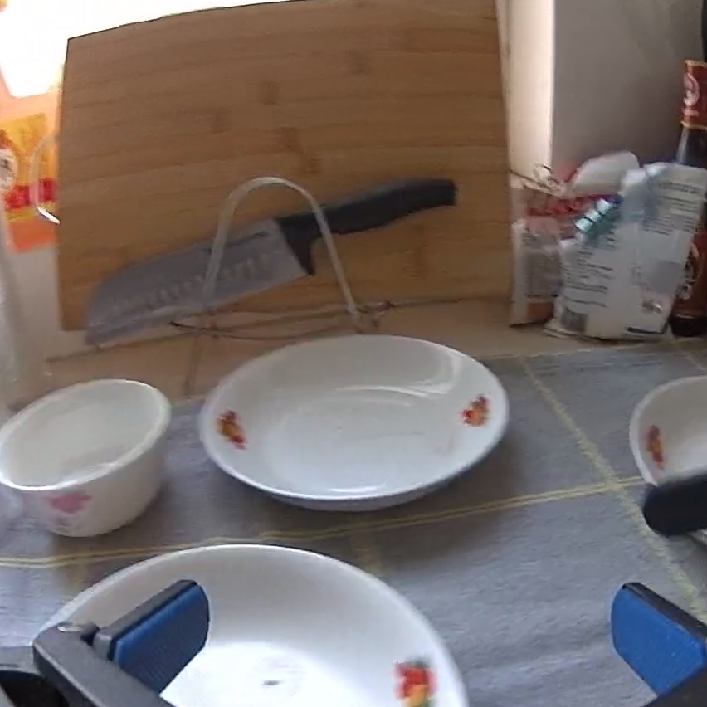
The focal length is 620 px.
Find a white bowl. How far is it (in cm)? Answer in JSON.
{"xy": [84, 454], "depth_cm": 34.3}
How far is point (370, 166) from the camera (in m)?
0.414
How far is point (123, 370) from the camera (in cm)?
47.5
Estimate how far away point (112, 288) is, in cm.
40.8
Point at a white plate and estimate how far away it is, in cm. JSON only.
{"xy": [342, 424], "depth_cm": 38.8}
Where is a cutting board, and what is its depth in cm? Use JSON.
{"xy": [337, 98], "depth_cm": 39.9}
